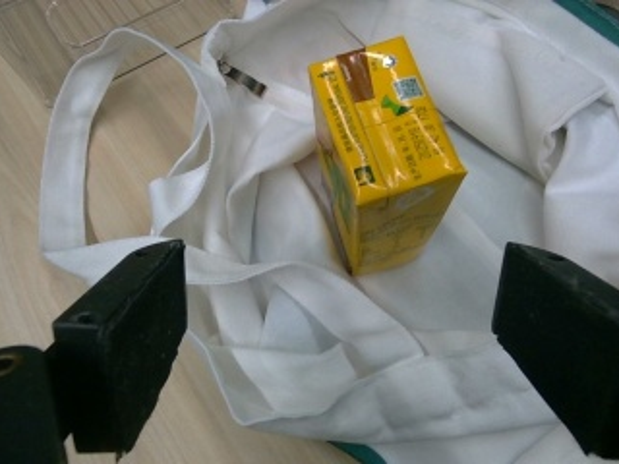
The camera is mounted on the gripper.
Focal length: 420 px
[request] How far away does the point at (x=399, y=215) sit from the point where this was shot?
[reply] About 0.165 metres.
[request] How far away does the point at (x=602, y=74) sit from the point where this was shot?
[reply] About 0.225 metres.
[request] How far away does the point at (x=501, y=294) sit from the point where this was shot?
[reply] About 0.095 metres.
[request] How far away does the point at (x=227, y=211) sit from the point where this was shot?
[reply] About 0.225 metres.
